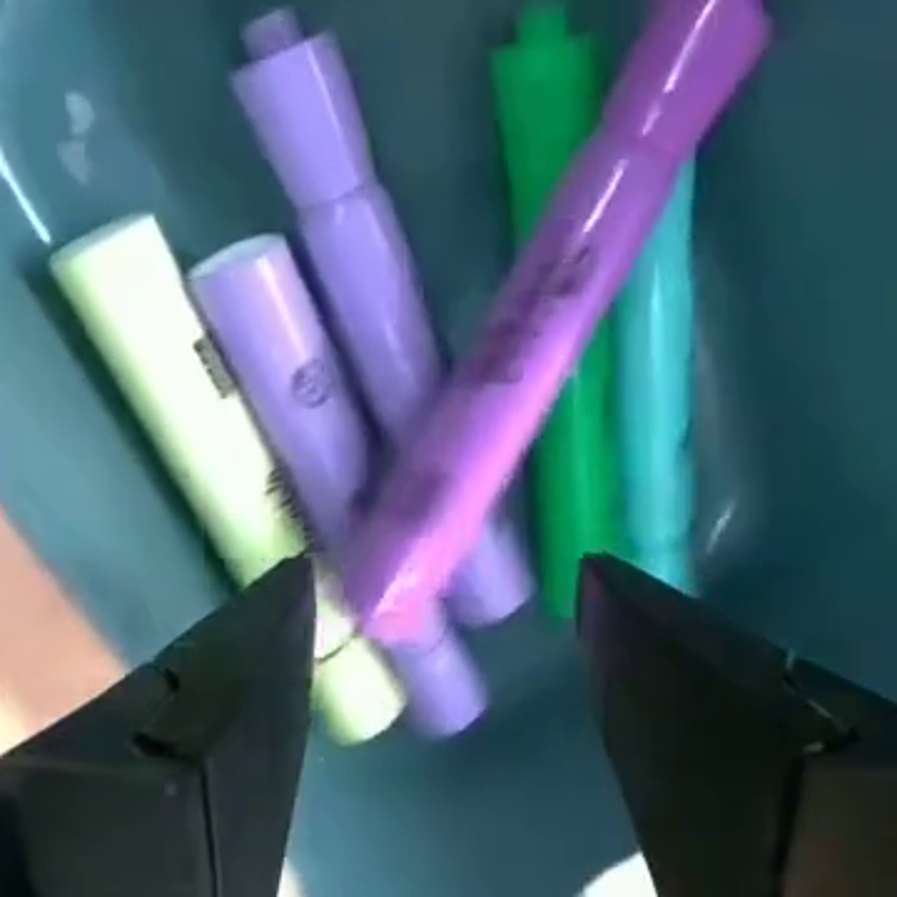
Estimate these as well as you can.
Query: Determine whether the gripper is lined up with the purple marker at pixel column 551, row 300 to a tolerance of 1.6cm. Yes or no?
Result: no
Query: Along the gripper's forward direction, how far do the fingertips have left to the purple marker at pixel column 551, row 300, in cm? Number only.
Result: 4.2
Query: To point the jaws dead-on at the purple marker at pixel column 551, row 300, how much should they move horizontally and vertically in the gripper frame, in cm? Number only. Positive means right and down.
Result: 1.9, -3.1
